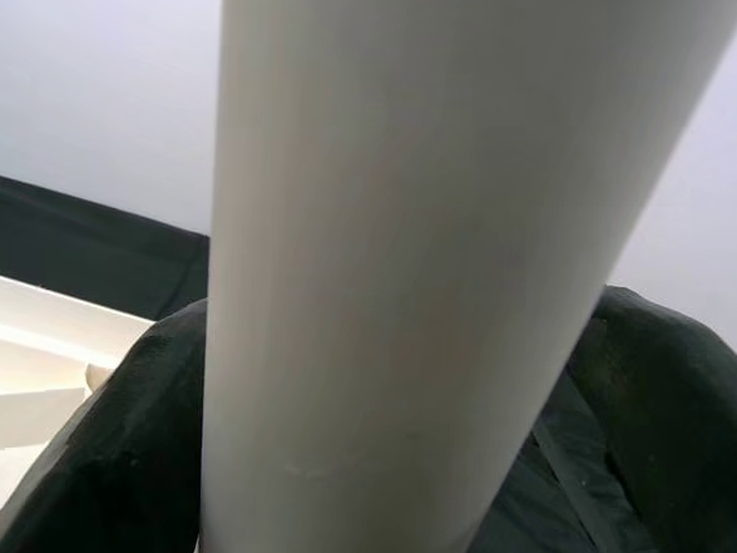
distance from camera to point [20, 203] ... 438 mm
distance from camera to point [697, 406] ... 63 mm
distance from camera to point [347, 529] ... 61 mm
